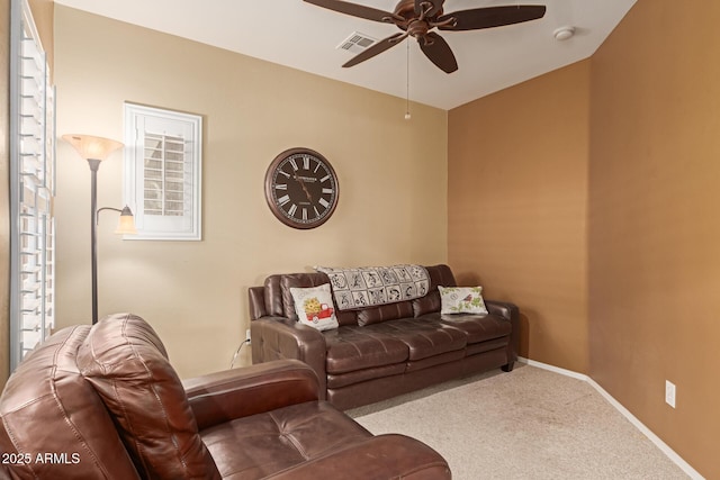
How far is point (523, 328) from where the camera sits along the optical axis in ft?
13.0

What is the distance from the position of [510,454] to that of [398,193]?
282 centimetres

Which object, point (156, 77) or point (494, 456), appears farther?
point (156, 77)

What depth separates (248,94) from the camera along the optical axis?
3.43 m

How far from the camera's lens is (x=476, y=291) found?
378 cm

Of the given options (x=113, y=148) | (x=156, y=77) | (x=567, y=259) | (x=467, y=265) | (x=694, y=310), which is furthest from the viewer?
(x=467, y=265)

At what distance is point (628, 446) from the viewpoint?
2.35 m

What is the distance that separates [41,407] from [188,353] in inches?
101

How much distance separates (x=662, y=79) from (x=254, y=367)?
2.89 meters

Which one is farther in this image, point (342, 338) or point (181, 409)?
point (342, 338)

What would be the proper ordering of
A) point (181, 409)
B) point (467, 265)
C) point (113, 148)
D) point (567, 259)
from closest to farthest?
point (181, 409), point (113, 148), point (567, 259), point (467, 265)

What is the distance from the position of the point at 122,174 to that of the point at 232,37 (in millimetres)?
1374

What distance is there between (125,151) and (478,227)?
350cm

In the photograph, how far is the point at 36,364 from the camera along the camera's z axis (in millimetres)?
894

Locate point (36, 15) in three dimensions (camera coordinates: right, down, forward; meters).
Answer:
(-1.68, -1.17, 2.03)

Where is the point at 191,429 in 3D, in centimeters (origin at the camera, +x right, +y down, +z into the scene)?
(-43, 49, 100)

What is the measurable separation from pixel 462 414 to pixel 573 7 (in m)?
2.95

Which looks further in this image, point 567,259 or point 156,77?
point 567,259

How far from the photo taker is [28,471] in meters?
0.74

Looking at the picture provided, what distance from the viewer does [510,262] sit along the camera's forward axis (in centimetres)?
411

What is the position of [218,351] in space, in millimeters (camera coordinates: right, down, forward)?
(-1186, 935, 3275)

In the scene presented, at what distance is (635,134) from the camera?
8.81 ft

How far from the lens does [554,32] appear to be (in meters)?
3.01
